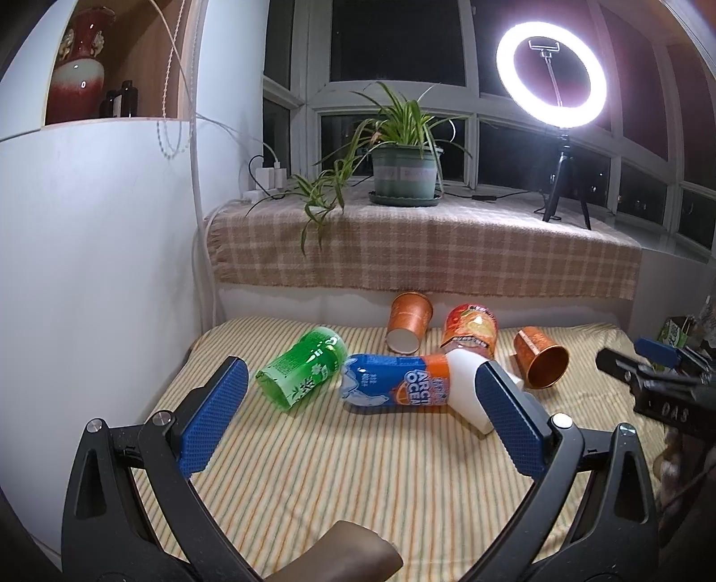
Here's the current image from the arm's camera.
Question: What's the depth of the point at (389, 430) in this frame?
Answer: 0.279 meters.

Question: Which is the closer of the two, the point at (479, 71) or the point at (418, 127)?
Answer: The point at (418, 127) is nearer the lens.

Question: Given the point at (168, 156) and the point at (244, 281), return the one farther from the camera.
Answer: The point at (244, 281) sits farther back.

